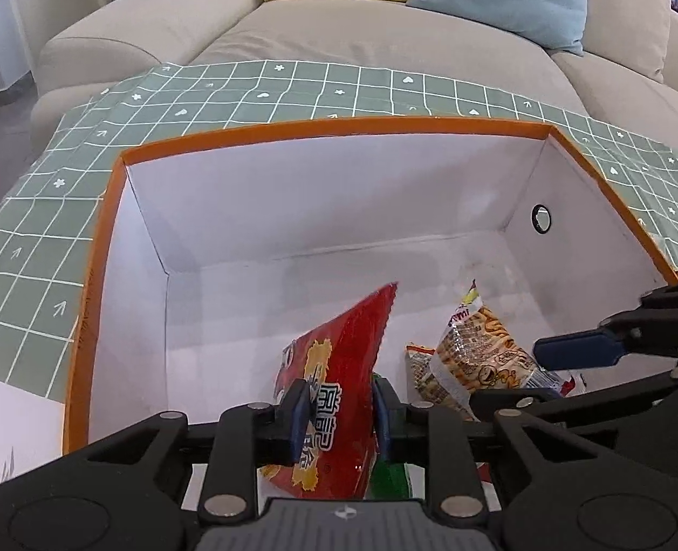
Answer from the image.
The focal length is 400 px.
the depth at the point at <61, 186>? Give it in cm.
35.3

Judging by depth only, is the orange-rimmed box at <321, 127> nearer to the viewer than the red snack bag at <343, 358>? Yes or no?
no

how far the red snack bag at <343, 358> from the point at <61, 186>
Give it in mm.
391

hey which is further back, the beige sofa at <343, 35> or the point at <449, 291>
beige sofa at <343, 35>

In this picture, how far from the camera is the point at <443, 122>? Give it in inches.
9.3

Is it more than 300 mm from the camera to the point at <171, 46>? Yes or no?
yes

